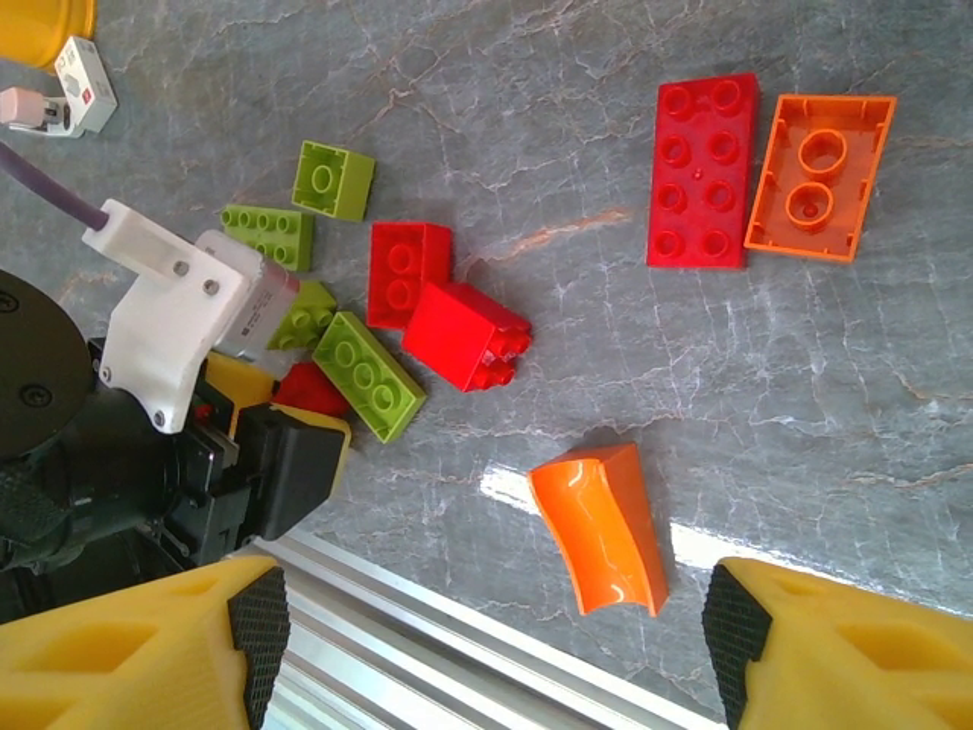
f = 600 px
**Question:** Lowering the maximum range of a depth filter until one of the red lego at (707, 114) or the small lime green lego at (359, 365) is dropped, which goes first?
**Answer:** the small lime green lego

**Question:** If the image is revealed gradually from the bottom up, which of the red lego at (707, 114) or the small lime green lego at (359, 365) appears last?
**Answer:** the red lego

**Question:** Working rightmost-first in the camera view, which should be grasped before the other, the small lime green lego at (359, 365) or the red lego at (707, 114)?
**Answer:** the red lego

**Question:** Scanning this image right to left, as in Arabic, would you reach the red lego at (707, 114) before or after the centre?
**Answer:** before

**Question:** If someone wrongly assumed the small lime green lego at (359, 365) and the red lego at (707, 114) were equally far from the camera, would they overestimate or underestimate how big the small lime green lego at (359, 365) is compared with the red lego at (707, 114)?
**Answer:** underestimate

